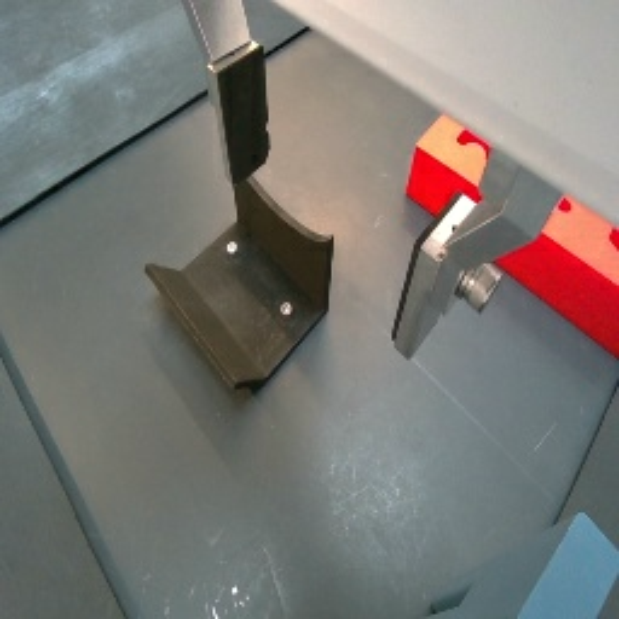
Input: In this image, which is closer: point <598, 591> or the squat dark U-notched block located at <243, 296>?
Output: Point <598, 591>
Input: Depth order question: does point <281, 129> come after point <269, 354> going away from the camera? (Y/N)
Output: Y
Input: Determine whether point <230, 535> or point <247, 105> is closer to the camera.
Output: Point <247, 105>
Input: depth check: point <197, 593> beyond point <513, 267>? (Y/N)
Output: N
